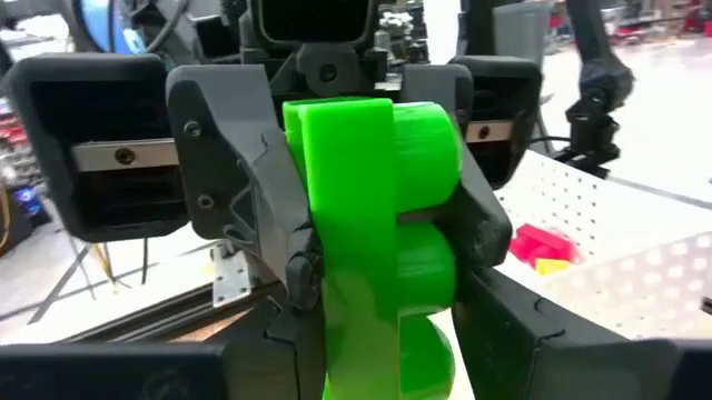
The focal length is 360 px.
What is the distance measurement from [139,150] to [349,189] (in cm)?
8.1

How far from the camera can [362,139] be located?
0.07 metres

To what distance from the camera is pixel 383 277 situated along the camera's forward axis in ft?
0.26

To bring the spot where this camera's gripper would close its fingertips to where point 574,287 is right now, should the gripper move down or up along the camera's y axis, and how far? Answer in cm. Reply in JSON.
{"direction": "down", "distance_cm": 4.1}

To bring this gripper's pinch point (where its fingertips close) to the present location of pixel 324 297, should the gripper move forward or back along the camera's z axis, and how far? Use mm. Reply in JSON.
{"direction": "back", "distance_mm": 29}

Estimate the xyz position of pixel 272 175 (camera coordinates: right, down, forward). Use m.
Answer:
(-0.021, -0.007, 0.087)

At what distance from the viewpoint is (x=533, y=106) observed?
155 mm

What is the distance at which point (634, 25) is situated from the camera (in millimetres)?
4681

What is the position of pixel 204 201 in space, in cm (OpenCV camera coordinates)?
(-5.0, -0.1, 11.7)

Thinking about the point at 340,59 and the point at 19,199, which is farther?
the point at 19,199

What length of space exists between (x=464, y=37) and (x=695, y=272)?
36.2 cm

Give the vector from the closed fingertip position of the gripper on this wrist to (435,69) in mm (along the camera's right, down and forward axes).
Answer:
(17, -66, 16)

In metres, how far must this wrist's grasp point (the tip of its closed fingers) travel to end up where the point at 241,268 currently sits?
0.47

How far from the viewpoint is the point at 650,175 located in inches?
86.78

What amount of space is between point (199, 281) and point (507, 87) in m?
0.53

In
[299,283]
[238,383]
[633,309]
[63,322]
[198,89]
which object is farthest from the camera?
[63,322]

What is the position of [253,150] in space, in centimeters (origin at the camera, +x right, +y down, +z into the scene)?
(-2.8, -1.4, 9.4)

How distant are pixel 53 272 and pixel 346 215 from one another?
3751 millimetres

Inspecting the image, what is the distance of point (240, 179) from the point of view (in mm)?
116

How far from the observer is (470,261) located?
0.09 metres

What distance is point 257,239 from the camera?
104mm

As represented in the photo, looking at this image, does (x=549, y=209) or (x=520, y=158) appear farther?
(x=549, y=209)

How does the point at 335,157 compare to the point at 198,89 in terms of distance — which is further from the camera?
the point at 198,89

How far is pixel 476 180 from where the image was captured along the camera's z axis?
94mm

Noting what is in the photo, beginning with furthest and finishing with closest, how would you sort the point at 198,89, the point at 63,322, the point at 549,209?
the point at 63,322 > the point at 549,209 > the point at 198,89

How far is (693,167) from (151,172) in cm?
295.6

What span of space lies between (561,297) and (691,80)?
467.3cm
